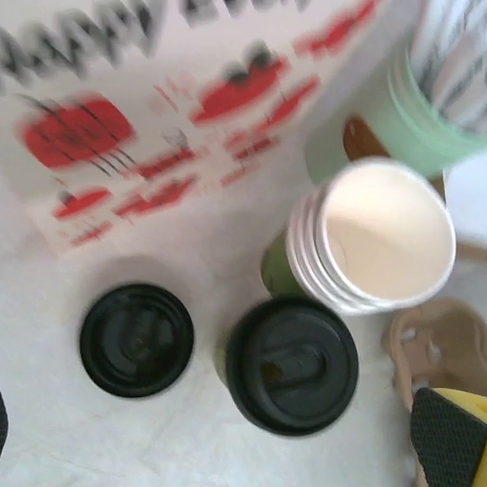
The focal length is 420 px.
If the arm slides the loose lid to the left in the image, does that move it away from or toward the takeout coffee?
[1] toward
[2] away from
[2] away from
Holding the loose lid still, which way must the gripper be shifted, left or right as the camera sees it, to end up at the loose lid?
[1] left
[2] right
[1] left
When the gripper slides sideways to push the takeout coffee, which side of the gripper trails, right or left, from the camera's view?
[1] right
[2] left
[2] left
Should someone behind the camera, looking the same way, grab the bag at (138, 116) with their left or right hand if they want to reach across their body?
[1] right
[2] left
[1] right
